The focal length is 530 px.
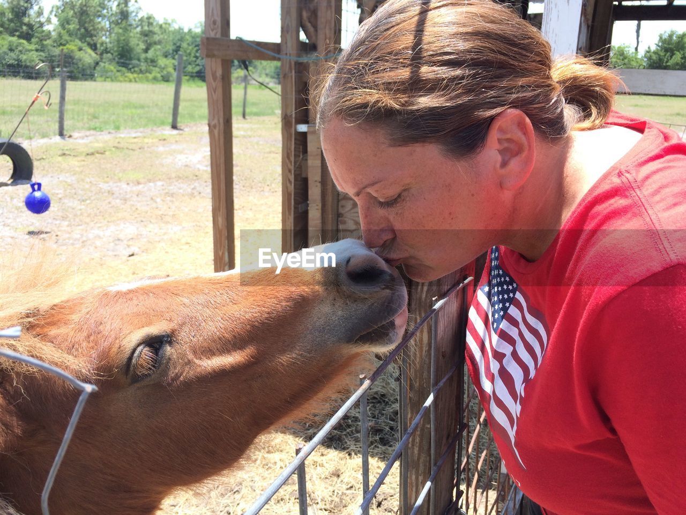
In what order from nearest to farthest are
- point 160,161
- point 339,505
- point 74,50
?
1. point 339,505
2. point 160,161
3. point 74,50

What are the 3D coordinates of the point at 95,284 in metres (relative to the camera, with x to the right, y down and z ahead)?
(-2.58, 0.28, 5.50)

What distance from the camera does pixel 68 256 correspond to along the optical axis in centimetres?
229

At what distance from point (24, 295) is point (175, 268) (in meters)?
4.70

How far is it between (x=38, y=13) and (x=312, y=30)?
18378mm

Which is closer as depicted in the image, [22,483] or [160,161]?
[22,483]

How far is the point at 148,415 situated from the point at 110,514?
0.38 metres

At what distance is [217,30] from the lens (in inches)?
162

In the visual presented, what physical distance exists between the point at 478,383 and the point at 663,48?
144 inches

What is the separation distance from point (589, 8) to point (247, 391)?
2.67 m

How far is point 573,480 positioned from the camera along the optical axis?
129 centimetres

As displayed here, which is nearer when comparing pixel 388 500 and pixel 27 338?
pixel 27 338

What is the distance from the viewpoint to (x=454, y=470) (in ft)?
6.91

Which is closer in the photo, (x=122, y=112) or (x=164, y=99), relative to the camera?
(x=122, y=112)

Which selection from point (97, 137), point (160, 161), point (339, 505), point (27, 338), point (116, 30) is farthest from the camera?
point (116, 30)

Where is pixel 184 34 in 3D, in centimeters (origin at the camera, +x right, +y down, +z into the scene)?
(-1906, -2680, 6359)

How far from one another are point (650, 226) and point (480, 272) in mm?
1460

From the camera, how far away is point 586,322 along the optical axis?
99 cm

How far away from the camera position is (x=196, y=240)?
7.52 m

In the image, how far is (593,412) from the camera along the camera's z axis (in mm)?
1087

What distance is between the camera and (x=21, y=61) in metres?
15.4

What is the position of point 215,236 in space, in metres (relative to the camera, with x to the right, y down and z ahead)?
(-1.10, -0.18, 4.53)

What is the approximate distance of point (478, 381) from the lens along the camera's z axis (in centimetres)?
177
